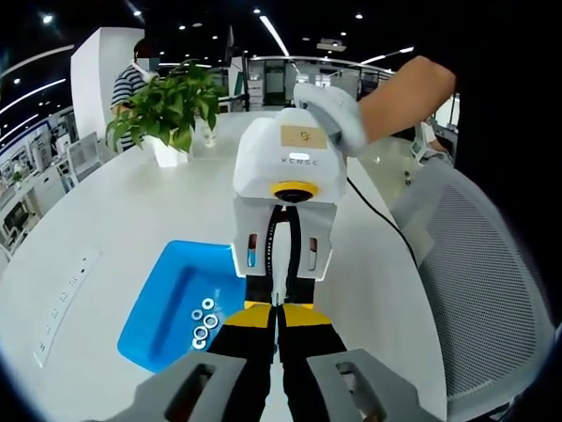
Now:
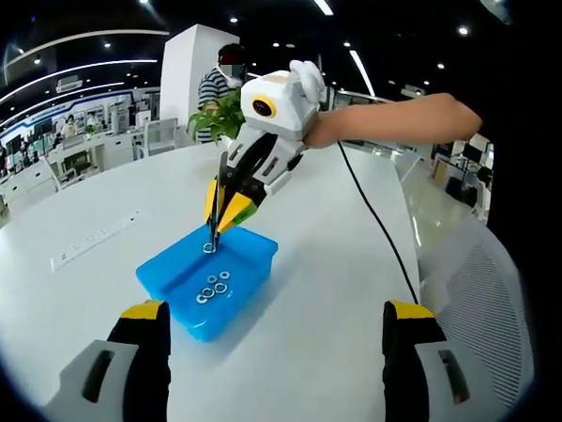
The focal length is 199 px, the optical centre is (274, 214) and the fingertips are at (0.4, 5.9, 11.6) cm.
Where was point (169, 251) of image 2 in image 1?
[141, 301]
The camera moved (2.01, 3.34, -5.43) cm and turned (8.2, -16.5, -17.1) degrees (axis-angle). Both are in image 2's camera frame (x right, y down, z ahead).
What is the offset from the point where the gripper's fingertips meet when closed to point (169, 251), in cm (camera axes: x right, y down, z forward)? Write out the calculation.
In image 1: (141, 301)
Lens distortion: too large to triangulate
Estimated depth ~ 24.3 cm
Right of the camera ~ -14.6 cm
Down from the camera ~ 5.1 cm
From the fingertips = (right, down, depth) - fingertips = (-14.6, 5.1, 24.3) - (0.4, 5.9, 11.6) = (-15.0, -0.8, 12.7) cm
If I closed now, would that point be between the fingertips? no
